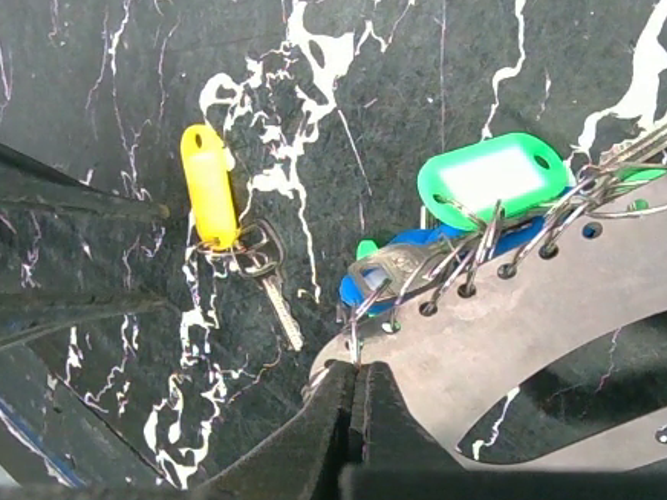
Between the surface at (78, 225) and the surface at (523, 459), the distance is 24 centimeters.
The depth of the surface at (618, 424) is 19 centimeters.
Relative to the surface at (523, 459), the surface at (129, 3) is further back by 5 centimeters.
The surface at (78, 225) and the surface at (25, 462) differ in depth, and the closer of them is the surface at (78, 225).
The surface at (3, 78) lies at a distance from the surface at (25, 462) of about 25 centimeters.
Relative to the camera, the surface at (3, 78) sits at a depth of 34 centimeters.
